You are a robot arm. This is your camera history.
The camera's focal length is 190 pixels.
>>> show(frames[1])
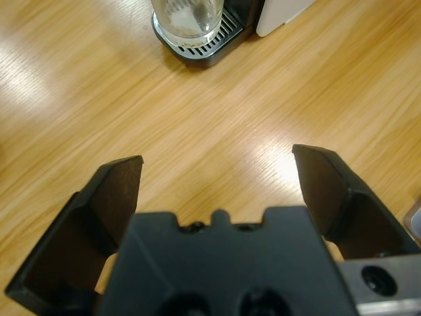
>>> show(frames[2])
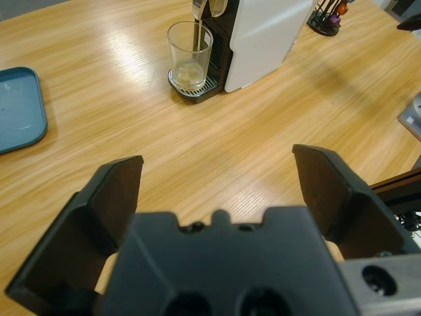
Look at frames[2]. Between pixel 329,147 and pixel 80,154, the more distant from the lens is pixel 329,147.
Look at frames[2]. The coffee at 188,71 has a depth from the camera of 328 millimetres.
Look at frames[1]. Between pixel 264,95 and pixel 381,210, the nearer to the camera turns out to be pixel 381,210.
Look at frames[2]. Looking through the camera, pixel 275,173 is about 366 millimetres away.
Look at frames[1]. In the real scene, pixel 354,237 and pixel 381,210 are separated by 18 millimetres, point to point.
